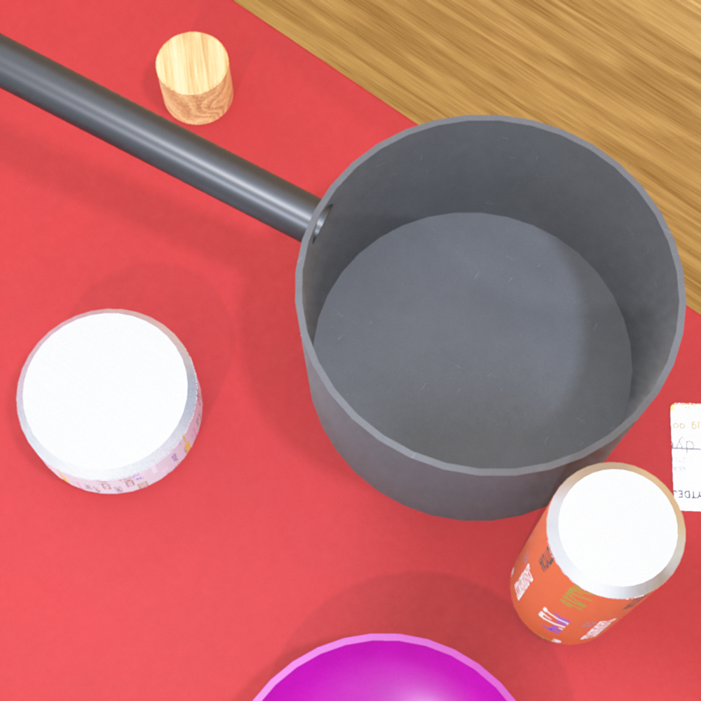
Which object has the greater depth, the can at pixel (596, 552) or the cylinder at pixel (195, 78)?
the cylinder
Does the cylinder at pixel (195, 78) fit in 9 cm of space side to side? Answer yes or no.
yes
